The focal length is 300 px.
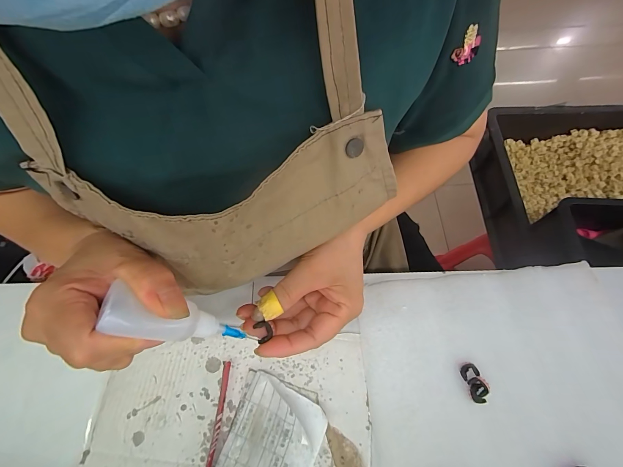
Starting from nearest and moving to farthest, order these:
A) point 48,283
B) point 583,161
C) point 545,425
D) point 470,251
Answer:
point 48,283 < point 545,425 < point 583,161 < point 470,251

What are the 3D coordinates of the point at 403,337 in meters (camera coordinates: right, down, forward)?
(0.087, 0.097, 0.279)

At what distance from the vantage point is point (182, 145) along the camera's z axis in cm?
18.5

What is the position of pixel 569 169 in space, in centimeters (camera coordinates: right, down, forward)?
(58.4, -14.4, 66.3)

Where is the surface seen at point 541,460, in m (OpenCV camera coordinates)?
(0.190, 0.187, 0.243)

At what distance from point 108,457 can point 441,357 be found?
0.974 ft

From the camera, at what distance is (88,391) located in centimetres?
27.2

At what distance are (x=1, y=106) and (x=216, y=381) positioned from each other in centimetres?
24.1

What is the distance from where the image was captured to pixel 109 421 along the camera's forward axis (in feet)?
0.851

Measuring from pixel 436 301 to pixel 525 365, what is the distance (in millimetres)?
91

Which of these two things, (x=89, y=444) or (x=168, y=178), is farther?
(x=89, y=444)

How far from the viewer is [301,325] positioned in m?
0.237

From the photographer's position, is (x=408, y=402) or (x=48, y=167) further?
(x=408, y=402)

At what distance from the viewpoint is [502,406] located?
25.6cm

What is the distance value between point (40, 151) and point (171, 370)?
20.3 cm

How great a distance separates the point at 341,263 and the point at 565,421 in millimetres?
238

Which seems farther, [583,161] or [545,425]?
[583,161]

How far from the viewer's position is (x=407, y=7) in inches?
6.58

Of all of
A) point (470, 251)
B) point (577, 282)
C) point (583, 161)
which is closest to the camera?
point (577, 282)

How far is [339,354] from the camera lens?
0.908 feet

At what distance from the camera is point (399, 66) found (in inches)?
7.32

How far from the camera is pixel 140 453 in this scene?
0.251 meters

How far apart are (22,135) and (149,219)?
80 mm
